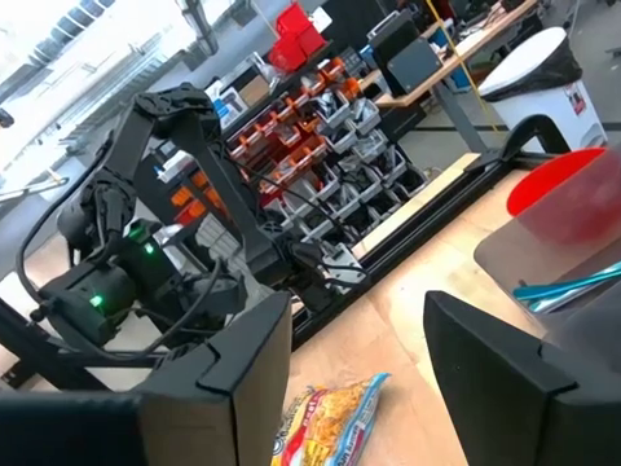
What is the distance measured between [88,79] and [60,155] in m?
1.00

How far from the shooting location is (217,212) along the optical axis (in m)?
2.67

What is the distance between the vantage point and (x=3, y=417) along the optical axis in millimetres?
35

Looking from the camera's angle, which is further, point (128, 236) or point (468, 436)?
point (128, 236)

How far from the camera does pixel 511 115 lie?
1987mm

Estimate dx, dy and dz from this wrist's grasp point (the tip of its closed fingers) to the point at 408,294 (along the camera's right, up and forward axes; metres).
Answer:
(0.121, -0.065, 0.458)

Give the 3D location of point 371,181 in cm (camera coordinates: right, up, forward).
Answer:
(33.6, 27.9, 228.7)

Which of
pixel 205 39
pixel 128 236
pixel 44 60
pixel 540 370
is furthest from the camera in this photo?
pixel 205 39

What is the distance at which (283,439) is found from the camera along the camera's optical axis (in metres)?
0.43

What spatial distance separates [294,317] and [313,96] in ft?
5.50

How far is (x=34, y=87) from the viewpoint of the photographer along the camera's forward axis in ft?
12.90

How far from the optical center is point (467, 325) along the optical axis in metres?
0.08

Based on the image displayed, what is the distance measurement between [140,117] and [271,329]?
531mm

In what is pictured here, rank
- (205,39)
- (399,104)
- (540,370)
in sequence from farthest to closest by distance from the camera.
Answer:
(205,39)
(399,104)
(540,370)

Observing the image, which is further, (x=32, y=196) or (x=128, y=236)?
(x=32, y=196)

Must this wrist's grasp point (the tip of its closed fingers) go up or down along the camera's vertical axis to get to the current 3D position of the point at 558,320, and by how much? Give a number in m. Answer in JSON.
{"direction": "down", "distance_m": 0.058}

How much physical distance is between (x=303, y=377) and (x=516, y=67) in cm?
190.8

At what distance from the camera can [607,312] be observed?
268mm

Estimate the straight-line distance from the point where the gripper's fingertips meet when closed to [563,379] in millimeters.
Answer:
55

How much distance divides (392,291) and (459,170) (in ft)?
1.01

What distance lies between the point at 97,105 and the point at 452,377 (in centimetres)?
510.3

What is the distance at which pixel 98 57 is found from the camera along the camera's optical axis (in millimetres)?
4035

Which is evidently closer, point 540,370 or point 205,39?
point 540,370

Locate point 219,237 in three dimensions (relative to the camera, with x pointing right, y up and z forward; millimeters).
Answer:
(-587, -30, 2701)

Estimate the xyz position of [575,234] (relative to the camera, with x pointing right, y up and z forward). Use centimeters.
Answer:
(25.8, -0.2, 40.0)

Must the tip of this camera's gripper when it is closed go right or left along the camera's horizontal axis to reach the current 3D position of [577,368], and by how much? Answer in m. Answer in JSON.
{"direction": "right", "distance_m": 0.029}

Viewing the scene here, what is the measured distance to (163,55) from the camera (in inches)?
168.90
